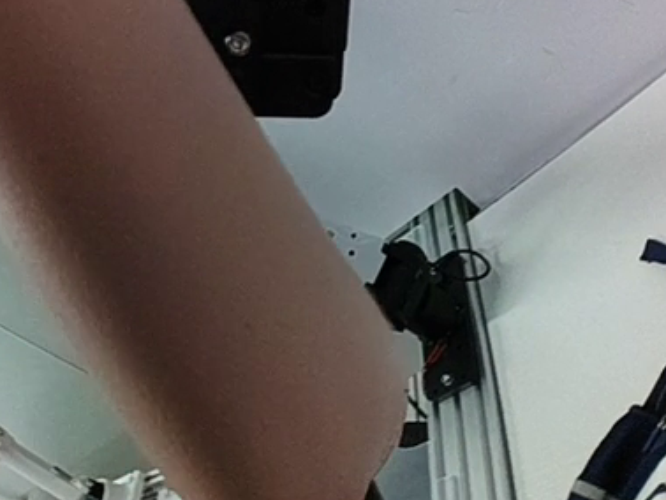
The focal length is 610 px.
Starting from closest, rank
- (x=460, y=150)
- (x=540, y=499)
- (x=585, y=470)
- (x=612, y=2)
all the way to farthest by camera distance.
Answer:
(x=585, y=470), (x=540, y=499), (x=612, y=2), (x=460, y=150)

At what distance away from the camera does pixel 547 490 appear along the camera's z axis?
1.711ft

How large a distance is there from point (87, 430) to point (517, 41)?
219.3cm

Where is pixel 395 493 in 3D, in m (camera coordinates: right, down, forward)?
(0.071, 0.277, 0.651)

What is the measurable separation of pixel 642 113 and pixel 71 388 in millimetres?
1991

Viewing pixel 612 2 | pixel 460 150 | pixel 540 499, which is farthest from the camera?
pixel 460 150

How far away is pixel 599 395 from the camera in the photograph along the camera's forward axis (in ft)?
1.74

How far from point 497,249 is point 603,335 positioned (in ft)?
0.71

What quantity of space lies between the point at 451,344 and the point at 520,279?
0.11 meters

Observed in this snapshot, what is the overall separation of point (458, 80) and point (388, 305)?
0.29 m

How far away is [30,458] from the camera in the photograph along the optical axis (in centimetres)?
97.5

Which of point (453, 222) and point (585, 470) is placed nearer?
point (585, 470)

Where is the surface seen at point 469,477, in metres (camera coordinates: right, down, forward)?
(0.139, 0.236, 0.586)

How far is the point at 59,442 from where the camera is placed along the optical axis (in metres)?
2.32

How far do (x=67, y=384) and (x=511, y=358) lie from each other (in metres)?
1.79

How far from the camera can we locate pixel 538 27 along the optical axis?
648 mm

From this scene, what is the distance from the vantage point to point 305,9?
0.18 metres

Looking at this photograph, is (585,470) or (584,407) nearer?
(585,470)

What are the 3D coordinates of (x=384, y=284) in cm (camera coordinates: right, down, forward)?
(5.5, 3.6, 63.9)

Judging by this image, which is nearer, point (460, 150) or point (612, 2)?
point (612, 2)

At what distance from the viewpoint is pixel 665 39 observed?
2.117 feet

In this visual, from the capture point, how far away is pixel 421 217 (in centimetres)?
86.5

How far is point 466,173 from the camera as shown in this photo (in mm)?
807
